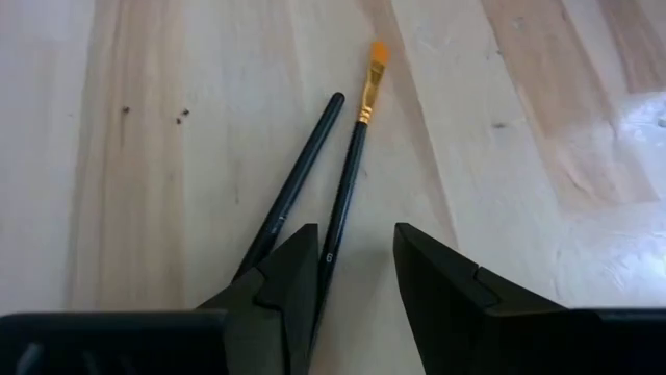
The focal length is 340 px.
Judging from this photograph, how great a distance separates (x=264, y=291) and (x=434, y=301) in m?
0.038

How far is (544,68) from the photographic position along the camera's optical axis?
146 millimetres

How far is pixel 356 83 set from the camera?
13.2cm

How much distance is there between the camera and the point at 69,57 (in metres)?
0.121

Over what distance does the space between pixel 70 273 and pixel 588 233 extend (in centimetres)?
17.3

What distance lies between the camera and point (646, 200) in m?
0.130

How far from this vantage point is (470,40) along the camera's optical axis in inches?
5.76

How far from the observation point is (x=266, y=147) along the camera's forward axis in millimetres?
119

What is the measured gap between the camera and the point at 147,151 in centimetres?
11.3

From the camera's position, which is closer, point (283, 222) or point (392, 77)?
point (283, 222)

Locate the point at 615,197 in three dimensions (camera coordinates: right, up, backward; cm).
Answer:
(11.0, -0.4, -12.9)

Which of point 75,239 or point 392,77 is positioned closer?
point 75,239

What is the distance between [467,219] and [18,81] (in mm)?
164

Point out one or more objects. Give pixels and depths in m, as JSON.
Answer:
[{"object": "black handle", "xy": [273, 231], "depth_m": 0.108}]

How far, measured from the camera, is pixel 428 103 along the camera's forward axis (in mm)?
133

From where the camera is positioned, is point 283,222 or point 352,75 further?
point 352,75

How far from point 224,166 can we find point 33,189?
59mm

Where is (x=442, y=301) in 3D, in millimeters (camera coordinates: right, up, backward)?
(24, -24, -71)
